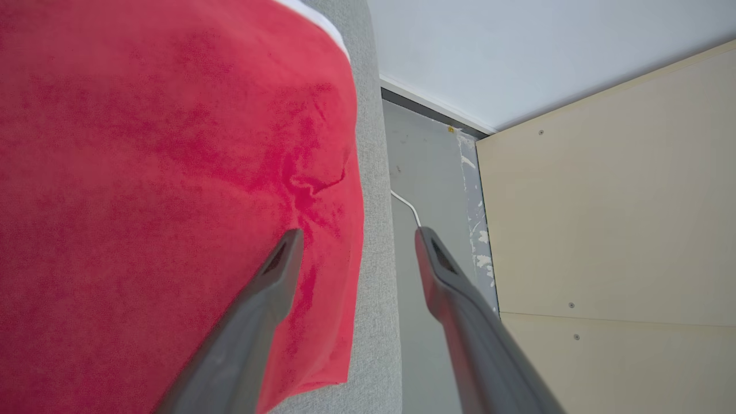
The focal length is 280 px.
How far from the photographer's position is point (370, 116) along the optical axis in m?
0.226

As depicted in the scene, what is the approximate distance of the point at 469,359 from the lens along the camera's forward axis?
0.216 ft

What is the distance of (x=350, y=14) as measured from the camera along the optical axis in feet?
0.772

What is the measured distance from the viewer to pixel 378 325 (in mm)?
194

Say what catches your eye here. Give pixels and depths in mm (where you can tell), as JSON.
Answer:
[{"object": "floor", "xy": [425, 173]}, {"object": "bench", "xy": [376, 322], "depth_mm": 193}, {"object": "garment", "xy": [143, 173]}]

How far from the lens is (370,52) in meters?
0.244

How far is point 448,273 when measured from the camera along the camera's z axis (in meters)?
0.086

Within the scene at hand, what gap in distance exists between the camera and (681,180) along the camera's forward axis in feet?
1.659

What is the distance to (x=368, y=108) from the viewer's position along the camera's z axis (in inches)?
8.95

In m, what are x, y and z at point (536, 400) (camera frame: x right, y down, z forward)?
(0.032, 0.033, 0.052)

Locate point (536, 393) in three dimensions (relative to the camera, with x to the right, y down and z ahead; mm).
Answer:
(33, 33, 54)
